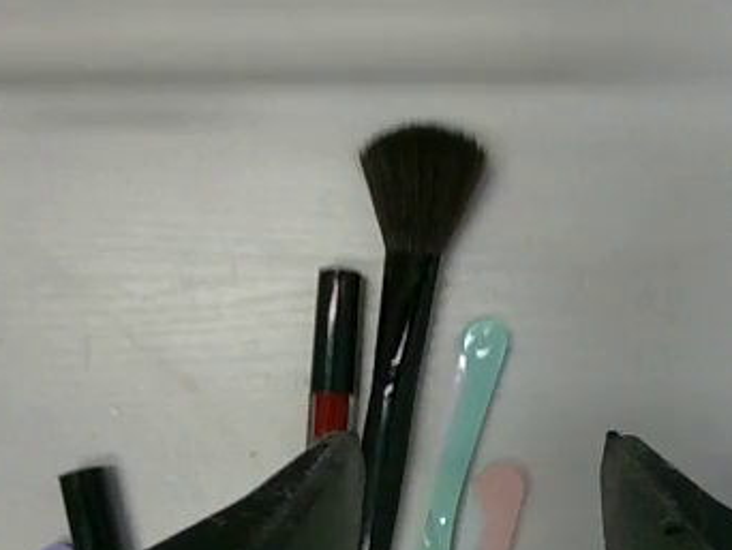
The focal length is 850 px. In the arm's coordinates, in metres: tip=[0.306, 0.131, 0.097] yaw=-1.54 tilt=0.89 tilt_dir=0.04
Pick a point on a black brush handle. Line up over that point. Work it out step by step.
Black brush handle: pixel (412, 275)
Going straight down, the gripper lands at: (489, 416)
Error right in the image ≈ -0.022 m
Error up in the image ≈ 0.042 m
Image right, in the arm's axes = (cos(yaw), sin(yaw)) = (cos(-1.54), sin(-1.54)) = (0.031, -1.000)
Image up, in the arm's axes = (-sin(yaw), cos(yaw)) = (1.000, 0.031)
Move = error right * image right + error up * image up = -0.022 * (0.031, -1.000) + 0.042 * (1.000, 0.031) = (0.041, 0.023) m
Goal = tip + move = (0.306, 0.131) + (0.041, 0.023) = (0.347, 0.154) m
Length of the move = sqrt(0.041^2 + 0.023^2) = 0.047 m
Already lined up (within 0.02 m)? 0.047 >= 0.02, so no
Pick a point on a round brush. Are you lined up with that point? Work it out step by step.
Round brush: pixel (422, 167)
Going straight down, the gripper lands at: (489, 416)
Error right in the image ≈ -0.019 m
Error up in the image ≈ 0.073 m
Image right, in the arm's axes = (cos(yaw), sin(yaw)) = (cos(-1.54), sin(-1.54)) = (0.031, -1.000)
Image up, in the arm's axes = (-sin(yaw), cos(yaw)) = (1.000, 0.031)
Move = error right * image right + error up * image up = -0.019 * (0.031, -1.000) + 0.073 * (1.000, 0.031) = (0.072, 0.021) m
Goal = tip + move = (0.306, 0.131) + (0.072, 0.021) = (0.378, 0.152) m
Length of the move = sqrt(0.072^2 + 0.021^2) = 0.075 m
Lined up (within 0.02 m)? 0.075 >= 0.02, so no
